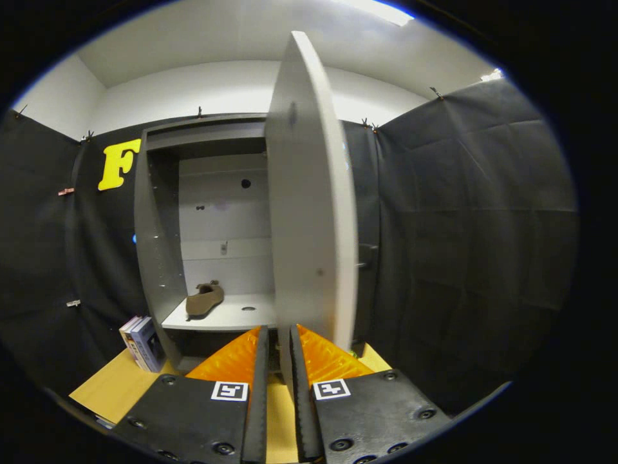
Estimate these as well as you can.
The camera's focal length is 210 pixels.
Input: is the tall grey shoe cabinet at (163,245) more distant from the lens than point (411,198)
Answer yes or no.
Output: No
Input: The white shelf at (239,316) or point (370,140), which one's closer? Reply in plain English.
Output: For point (370,140) versus the white shelf at (239,316), closer to the camera is the white shelf at (239,316).
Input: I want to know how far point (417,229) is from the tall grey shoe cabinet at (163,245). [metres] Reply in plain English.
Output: The direct distance between point (417,229) and the tall grey shoe cabinet at (163,245) works out to 0.970 metres.
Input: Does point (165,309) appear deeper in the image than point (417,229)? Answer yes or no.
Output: No
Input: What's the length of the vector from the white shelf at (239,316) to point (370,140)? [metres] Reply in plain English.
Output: The real-world distance between the white shelf at (239,316) and point (370,140) is approximately 1.118 metres.
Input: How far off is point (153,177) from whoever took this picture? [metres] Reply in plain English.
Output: From the viewpoint of this photo, point (153,177) is 0.424 metres away.
